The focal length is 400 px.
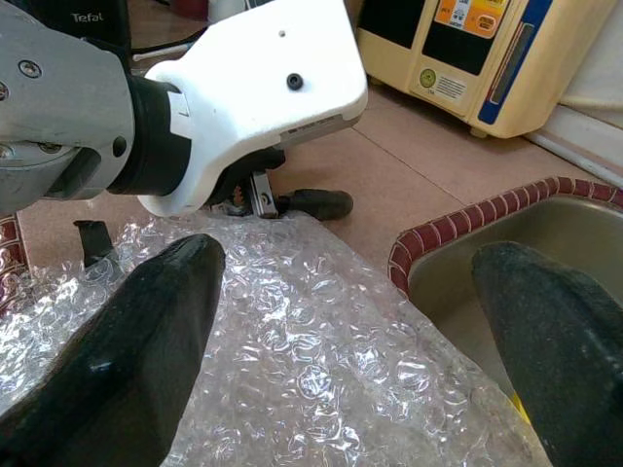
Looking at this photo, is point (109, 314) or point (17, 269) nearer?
point (109, 314)

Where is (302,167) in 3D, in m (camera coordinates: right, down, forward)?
(-0.007, -0.047, 0.300)

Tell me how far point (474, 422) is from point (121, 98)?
15.2 cm

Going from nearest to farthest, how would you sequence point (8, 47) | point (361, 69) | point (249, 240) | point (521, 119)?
point (8, 47)
point (361, 69)
point (249, 240)
point (521, 119)

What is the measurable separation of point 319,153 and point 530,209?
195 mm

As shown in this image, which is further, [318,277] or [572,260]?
[572,260]

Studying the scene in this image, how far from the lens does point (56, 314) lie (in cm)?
13.6

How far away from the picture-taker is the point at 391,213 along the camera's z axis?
0.272m

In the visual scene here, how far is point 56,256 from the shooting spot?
188 mm

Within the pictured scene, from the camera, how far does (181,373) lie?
2.81 inches

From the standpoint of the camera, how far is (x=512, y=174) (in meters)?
0.360

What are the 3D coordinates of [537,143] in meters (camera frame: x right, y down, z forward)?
(0.250, -0.094, 0.425)

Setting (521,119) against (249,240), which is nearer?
(249,240)

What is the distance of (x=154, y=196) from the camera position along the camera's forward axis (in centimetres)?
17.5

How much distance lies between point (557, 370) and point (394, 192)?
0.771 ft

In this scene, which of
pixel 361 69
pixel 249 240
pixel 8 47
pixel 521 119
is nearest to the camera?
pixel 8 47

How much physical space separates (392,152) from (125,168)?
0.833 ft

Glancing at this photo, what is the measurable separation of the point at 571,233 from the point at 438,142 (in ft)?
0.520

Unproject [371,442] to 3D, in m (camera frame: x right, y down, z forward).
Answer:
(0.017, 0.060, 0.108)

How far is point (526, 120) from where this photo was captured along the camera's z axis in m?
0.375

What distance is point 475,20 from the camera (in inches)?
13.78

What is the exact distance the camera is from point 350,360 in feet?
0.399

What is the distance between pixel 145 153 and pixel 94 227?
86 millimetres
